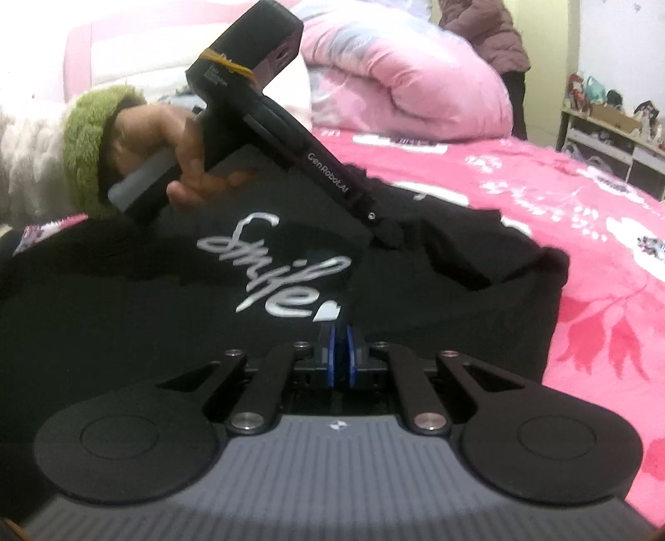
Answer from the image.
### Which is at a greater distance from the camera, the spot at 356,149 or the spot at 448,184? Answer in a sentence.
Checking the spot at 356,149 against the spot at 448,184, the farther from the camera turns out to be the spot at 356,149.

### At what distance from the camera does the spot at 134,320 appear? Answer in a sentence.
The distance from the camera to the spot at 134,320 comes out to 177 mm.

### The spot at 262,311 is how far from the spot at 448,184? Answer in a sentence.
The actual distance between the spot at 448,184 and the spot at 262,311 is close to 329 mm.

